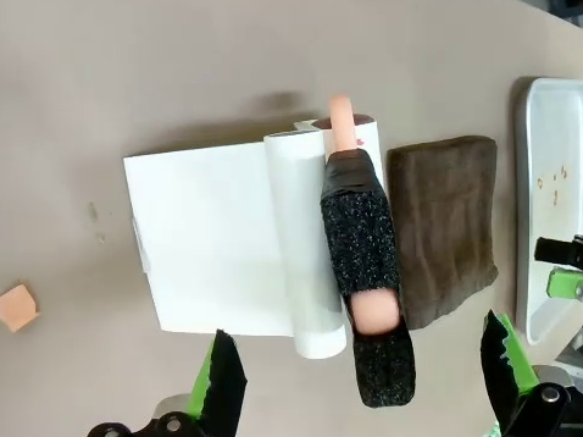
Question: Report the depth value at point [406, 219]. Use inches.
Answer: 14.2 inches

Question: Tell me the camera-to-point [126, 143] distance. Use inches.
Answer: 9.0 inches

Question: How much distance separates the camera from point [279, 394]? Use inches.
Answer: 12.3 inches

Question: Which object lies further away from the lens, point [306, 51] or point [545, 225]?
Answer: point [545, 225]

